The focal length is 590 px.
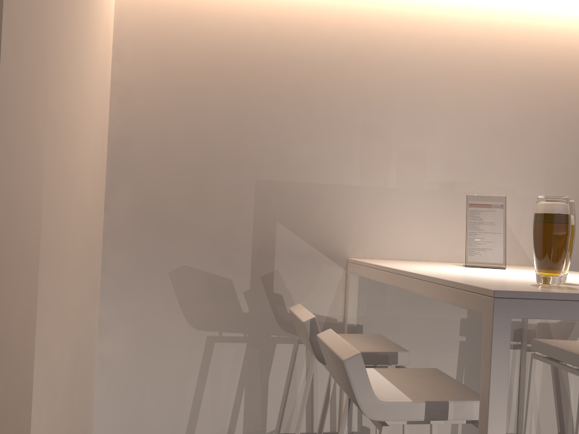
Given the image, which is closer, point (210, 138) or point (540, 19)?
point (210, 138)

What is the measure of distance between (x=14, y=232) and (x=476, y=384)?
243 centimetres

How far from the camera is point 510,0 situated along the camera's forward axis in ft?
10.2

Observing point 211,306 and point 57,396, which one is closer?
point 57,396

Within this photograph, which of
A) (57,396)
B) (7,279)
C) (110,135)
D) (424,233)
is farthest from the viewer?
(424,233)

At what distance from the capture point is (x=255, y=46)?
290 centimetres

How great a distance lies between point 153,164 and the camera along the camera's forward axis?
282cm

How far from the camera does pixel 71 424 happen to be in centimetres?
226

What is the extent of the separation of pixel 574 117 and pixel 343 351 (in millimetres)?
2161

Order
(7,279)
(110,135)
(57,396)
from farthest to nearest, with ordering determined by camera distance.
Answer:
(110,135) > (57,396) > (7,279)

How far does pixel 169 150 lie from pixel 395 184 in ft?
3.75

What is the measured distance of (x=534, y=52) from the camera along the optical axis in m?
3.12

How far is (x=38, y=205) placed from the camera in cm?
169

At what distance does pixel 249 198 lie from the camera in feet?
9.47

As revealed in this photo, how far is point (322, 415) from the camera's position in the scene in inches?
91.0

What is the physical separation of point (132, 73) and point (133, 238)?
79 centimetres

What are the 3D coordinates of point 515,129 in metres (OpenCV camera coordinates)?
(1.18, -0.46, 3.09)

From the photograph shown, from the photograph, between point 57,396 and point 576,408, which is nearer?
point 57,396

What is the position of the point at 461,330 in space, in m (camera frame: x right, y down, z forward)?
(0.89, 0.59, 3.03)

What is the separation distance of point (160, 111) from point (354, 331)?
1.43 m

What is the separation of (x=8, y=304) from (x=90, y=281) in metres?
1.08

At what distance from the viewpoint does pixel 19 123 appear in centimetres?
148

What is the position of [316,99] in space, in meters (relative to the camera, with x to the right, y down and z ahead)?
(0.14, -0.59, 2.94)
